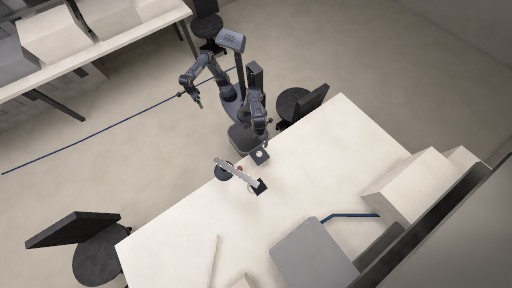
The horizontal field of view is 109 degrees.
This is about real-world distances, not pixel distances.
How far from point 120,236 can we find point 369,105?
3.50 meters

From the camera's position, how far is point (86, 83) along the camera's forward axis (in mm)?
3023

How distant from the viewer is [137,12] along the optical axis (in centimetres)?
231.2

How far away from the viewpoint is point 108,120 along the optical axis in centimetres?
288.4

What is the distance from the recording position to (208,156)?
8.473 ft

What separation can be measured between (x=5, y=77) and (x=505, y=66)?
270.38 inches

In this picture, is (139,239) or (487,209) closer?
(487,209)

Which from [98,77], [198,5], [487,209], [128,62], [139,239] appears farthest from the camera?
[128,62]

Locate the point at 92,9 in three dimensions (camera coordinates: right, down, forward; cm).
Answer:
(-196.5, -161.7, 222.2)

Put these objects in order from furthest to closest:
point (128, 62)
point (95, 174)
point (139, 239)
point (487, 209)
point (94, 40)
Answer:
point (128, 62), point (95, 174), point (94, 40), point (139, 239), point (487, 209)

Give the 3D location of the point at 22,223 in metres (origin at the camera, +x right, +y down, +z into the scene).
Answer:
(-2.951, 1.005, 2.337)

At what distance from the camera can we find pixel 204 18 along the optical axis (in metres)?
2.94

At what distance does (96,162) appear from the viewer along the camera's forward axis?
103.06 inches

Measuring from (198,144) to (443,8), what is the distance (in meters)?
4.70

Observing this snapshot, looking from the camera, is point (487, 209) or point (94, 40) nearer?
point (487, 209)

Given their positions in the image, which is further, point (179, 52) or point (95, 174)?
point (179, 52)

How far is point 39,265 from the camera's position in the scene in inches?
84.50

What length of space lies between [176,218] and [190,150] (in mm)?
1288

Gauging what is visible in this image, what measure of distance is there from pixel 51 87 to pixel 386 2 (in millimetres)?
6086

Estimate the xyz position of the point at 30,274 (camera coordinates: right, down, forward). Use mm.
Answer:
(-2580, 1493, 2115)

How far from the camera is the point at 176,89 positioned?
3.07 metres

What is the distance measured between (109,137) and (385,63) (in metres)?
4.55

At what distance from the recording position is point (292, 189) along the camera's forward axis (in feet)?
5.02
